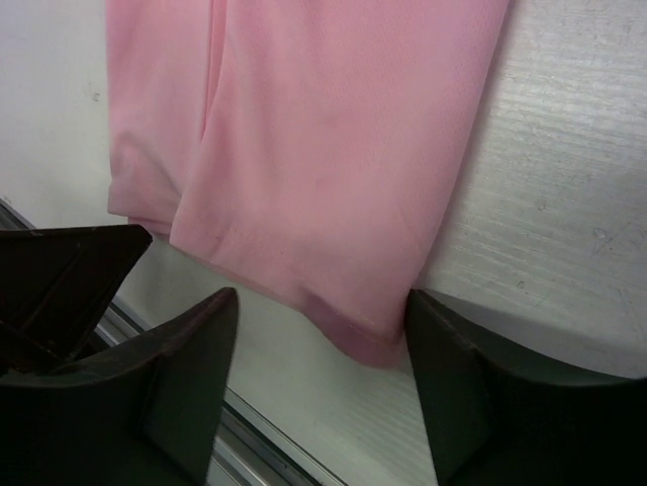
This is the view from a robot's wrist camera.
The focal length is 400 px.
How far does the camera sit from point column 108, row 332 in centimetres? It's roughly 31.6 centimeters from the lens.
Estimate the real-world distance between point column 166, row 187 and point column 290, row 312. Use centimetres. Somewhere around 10.8 centimeters.
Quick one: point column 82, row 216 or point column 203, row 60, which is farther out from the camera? The more distant is point column 82, row 216.
